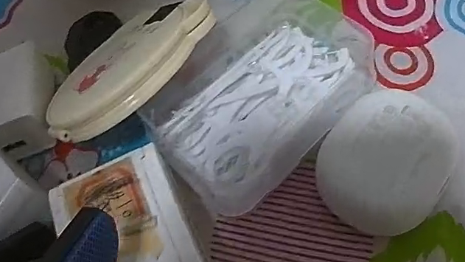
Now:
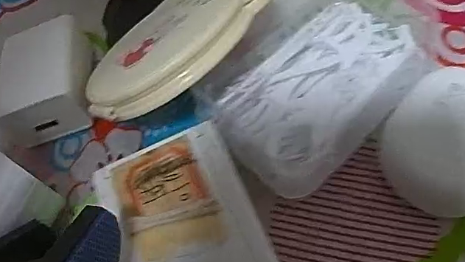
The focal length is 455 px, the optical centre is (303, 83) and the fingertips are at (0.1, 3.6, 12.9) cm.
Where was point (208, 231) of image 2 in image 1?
[147, 244]
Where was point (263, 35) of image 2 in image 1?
[211, 59]
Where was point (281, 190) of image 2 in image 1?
[219, 209]
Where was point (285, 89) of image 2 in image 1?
[227, 113]
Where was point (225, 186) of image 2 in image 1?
[164, 204]
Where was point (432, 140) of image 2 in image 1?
[365, 162]
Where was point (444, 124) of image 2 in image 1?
[377, 146]
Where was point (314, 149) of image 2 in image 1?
[249, 170]
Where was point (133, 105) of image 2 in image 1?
[84, 128]
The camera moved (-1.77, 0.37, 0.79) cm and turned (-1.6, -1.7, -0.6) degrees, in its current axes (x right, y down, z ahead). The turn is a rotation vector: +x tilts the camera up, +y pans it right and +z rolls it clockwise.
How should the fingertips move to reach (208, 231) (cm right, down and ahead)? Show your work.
Same point in image 1: (147, 244)
Lens distortion: too large to triangulate
Depth ≈ 12.1 cm
Right of the camera ≈ -2.7 cm
Down from the camera ≈ 4.1 cm
Offset = (right, down, depth) − fingertips = (-2.7, 4.1, 12.1) − (0.1, 3.6, 12.9) = (-2.8, 0.5, -0.8) cm
Between the fingers? maybe
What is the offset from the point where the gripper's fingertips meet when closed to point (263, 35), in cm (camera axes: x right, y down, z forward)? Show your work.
Same point in image 1: (211, 59)
Lens distortion: small
Without the rotation = (211, 59) rotated by (1.6, 1.7, 0.6) degrees = (225, 46)
Shift in x = 225 − 263 = -38 px
Pixels from centre = 225 − 303 = -78 px
Depth = (focal length × move right − pixels from centre × move ahead) / shift = (455 × (-1.77) − (-78) × 0.79) / (-38) = (-805.35 − (-61.62)) / (-38) = -743.73 / (-38) = 19.6 cm
Right of the camera = (x − centre x) × depth / focal length = (263 − 303) × 19.6 / 455 = -1.7 cm
Down from the camera = (y − centre y) × depth / focal length = (35 − 83) × 19.6 / 455 = -2.1 cm
Offset = (right, down, depth) − fingertips = (-1.7, -2.1, 19.6) − (0.1, 3.6, 12.9) = (-1.8, -5.7, 6.7) cm
Between the fingers? no
